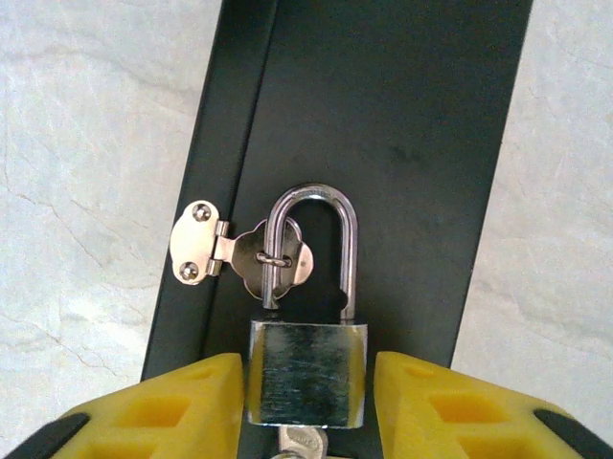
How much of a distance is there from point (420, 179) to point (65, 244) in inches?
10.85

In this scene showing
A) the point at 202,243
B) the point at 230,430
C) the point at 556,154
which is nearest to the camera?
the point at 230,430

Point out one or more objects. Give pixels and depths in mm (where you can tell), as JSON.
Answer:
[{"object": "metal hasp", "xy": [238, 252], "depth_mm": 104}, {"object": "small silvery padlock", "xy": [306, 373], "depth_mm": 85}, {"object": "black tin box", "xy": [413, 142], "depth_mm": 112}, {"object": "key", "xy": [303, 441]}]

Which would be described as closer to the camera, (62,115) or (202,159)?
(202,159)

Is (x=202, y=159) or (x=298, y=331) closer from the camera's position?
(x=298, y=331)

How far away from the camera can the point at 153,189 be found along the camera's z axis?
281mm

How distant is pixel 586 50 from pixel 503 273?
17.6cm

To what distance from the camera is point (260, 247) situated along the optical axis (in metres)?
0.103

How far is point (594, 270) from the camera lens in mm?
279

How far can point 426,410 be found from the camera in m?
0.063

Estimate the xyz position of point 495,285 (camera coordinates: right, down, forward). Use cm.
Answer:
(14.5, 4.1, 28.0)

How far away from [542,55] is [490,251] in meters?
0.150

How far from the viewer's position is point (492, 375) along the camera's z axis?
0.282 m

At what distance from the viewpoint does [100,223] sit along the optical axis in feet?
0.927

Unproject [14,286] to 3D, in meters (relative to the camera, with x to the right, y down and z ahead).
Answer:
(-0.219, 0.042, 0.284)

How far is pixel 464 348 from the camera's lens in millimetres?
281

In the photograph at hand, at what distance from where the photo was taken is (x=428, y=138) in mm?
112

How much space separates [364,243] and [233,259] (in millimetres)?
38
